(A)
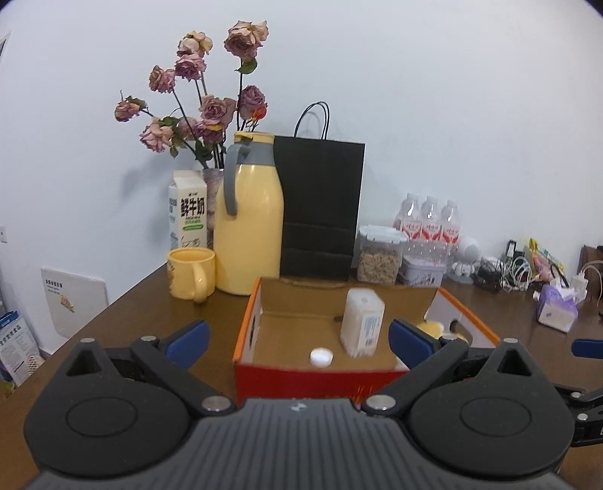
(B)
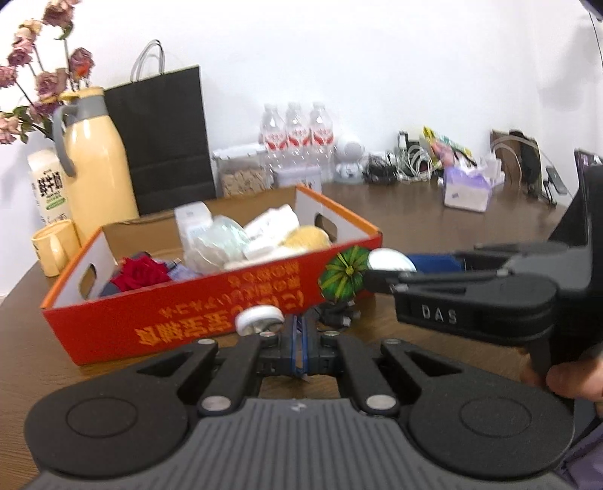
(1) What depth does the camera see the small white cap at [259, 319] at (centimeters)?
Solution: 22.1 cm
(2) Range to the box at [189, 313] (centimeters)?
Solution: 21.9 cm
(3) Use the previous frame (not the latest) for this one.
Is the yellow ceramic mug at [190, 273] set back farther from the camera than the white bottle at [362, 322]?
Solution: yes
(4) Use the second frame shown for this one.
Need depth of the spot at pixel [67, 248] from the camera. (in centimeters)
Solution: 38.2 cm
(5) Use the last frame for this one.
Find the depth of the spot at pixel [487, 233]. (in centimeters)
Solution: 42.0 cm
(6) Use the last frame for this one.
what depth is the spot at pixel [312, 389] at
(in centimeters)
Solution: 19.4 cm
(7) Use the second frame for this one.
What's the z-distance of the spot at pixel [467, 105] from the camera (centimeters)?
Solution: 83.1 cm
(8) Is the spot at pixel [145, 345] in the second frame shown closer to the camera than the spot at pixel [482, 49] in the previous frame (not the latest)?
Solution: yes
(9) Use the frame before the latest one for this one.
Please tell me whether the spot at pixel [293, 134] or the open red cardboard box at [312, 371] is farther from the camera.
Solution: the spot at pixel [293, 134]
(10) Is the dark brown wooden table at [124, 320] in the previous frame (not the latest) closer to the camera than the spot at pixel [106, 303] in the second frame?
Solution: no
